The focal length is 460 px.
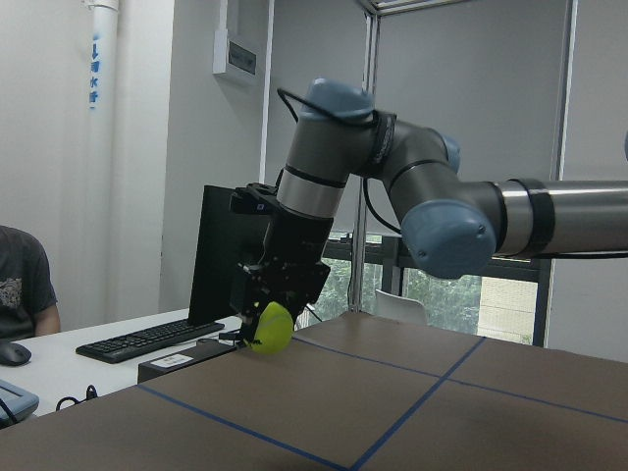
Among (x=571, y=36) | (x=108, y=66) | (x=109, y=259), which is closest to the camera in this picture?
(x=571, y=36)

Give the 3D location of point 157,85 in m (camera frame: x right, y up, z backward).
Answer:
(-0.811, 0.786, -2.360)

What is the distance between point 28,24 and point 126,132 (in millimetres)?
707

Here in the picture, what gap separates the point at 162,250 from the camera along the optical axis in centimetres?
237.2

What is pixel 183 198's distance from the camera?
246.1 cm

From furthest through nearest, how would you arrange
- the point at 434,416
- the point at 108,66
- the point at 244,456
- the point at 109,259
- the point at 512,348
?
the point at 109,259
the point at 108,66
the point at 512,348
the point at 434,416
the point at 244,456

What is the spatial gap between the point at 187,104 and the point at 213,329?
1.448m

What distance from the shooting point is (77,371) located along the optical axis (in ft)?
3.461

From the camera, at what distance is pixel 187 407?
0.679m

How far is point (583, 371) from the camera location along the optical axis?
0.972 metres

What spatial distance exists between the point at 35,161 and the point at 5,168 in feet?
0.509

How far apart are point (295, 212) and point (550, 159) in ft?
6.983

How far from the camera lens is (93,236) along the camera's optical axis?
246.5cm

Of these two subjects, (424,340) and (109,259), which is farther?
(109,259)

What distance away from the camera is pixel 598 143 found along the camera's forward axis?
2084 millimetres

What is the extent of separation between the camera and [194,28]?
95.95 inches

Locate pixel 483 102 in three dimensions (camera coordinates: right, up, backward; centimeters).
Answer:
(88.3, 70.5, -237.8)

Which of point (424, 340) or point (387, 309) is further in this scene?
point (387, 309)

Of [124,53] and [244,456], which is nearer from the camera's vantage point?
[244,456]

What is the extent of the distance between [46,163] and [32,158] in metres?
0.072

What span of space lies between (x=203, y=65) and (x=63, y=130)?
0.857 meters

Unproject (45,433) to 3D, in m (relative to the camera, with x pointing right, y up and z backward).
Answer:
(-0.342, -0.249, -0.577)

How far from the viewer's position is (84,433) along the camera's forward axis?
1.923ft
